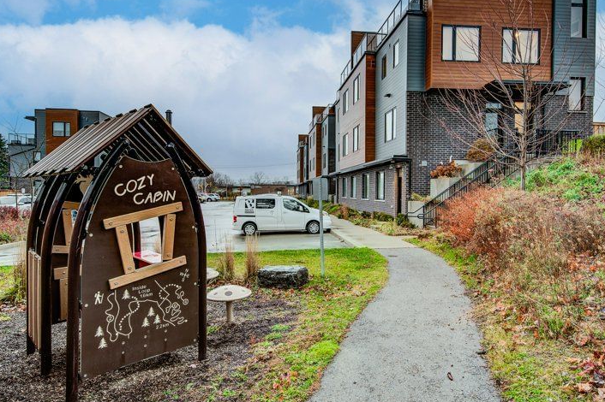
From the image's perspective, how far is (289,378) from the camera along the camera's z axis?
4611 millimetres

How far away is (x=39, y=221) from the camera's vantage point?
5405mm

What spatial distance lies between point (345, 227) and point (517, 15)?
1134 centimetres

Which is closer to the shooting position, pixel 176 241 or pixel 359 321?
pixel 176 241

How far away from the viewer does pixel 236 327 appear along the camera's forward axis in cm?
634

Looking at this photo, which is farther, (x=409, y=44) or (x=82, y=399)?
(x=409, y=44)

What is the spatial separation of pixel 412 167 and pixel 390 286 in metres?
12.4

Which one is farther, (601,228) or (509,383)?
(601,228)

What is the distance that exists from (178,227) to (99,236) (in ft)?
2.81

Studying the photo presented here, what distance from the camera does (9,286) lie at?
839cm

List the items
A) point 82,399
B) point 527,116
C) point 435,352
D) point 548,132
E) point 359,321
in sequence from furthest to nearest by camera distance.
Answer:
point 548,132
point 527,116
point 359,321
point 435,352
point 82,399

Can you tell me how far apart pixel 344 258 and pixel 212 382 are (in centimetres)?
737

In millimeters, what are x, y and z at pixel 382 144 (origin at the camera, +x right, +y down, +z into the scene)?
(4438, -3099, 24193)

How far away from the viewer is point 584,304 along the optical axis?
552cm

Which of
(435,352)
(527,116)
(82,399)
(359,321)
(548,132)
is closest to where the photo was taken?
(82,399)

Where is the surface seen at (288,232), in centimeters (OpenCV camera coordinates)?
(-60, 136, 1931)

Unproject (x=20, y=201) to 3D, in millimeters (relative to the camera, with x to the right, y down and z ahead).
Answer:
(-17482, 17, 27906)

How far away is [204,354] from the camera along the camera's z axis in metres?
5.13

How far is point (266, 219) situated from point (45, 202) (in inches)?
517

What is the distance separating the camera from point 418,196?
19382mm

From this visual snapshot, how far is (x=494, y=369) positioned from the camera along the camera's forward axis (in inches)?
187

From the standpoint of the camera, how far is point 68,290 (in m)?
3.95

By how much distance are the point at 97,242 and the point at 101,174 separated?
0.64 metres
